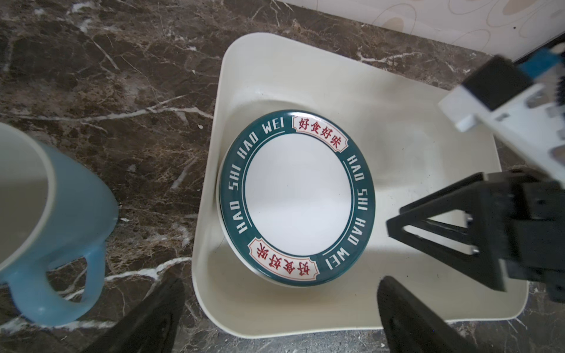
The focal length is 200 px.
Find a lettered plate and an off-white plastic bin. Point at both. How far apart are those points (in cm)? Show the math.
Lettered plate: pixel (295, 195), depth: about 22.6 cm
Off-white plastic bin: pixel (277, 74), depth: about 24.9 cm
Offset in the image plane: about 14.2 cm
Depth offset = 24.9 - 22.6 = 2.3 cm
Total distance = sqrt(offset in the image plane^2 + depth offset^2) = sqrt(14.2^2 + 2.3^2) = 14.4 cm
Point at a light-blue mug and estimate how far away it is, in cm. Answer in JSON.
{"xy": [57, 204], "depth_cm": 10.8}
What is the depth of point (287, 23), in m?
0.321
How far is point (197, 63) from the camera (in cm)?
26.1
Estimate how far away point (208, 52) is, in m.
0.269
